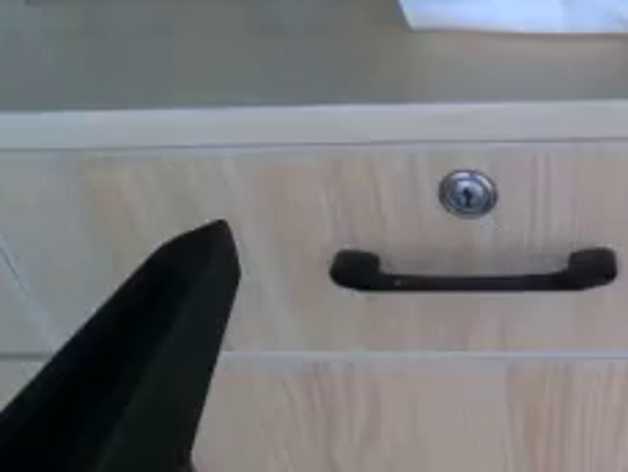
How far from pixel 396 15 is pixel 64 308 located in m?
0.230

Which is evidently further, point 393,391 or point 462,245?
point 393,391

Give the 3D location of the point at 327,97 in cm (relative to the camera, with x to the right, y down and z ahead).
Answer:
(0.7, -5.5, 37.0)

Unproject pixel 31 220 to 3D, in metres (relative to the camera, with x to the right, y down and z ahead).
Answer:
(-0.124, -0.006, 0.449)

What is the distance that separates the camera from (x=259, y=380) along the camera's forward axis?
52.0 centimetres

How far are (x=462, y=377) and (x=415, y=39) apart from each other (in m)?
0.197

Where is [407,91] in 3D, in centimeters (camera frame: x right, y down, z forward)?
(3.8, -5.7, 36.3)

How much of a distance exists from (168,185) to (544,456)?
28.9 cm

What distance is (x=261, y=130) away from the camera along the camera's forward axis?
38.2 centimetres

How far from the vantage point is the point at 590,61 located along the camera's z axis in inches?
14.18

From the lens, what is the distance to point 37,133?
0.406 m

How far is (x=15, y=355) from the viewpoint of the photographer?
54.1cm

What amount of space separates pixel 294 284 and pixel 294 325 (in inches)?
1.33

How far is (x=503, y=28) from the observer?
1.252 ft

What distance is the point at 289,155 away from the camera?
0.389 metres

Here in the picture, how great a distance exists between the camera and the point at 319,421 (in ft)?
1.784

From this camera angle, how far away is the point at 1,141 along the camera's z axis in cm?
41.5

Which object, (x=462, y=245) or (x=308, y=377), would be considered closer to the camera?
(x=462, y=245)

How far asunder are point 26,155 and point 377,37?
15.6cm

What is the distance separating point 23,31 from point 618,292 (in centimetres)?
29.8
